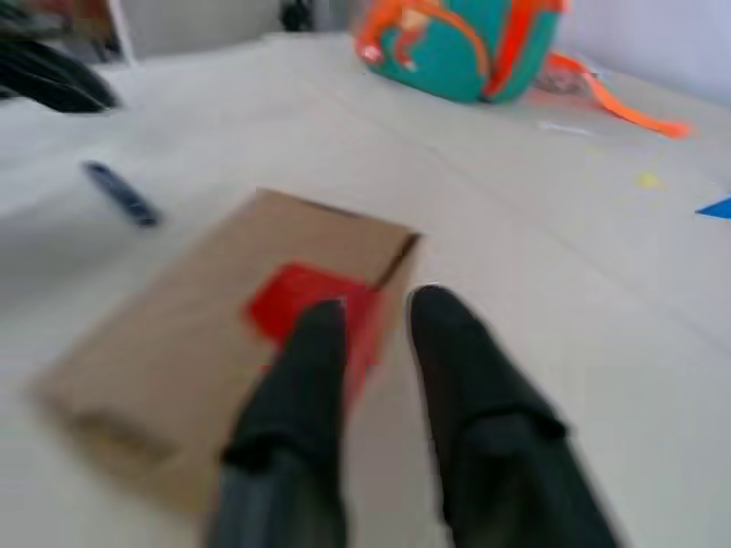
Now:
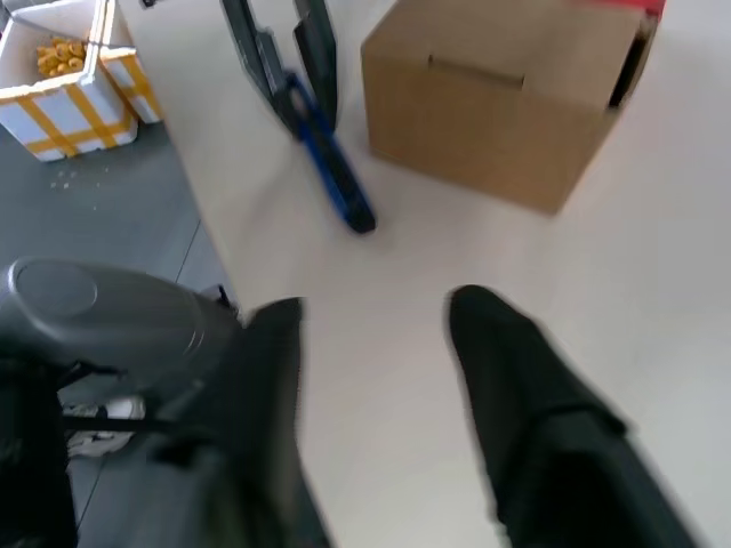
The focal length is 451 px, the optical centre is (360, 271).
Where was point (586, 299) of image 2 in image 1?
out of view
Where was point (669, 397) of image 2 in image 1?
out of view
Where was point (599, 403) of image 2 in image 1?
on the gripper
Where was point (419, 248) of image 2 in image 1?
out of view
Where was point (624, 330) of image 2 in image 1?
out of view
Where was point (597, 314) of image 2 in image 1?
out of view
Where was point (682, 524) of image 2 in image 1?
on the gripper
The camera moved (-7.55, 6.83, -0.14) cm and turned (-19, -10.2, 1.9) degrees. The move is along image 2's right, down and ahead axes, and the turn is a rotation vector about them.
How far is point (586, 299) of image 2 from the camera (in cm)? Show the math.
Match in image 1: out of view, so can't triangulate
Estimated depth: about 18.7 cm
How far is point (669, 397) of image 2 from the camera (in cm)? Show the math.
Match in image 1: out of view, so can't triangulate
Estimated depth: about 16.5 cm
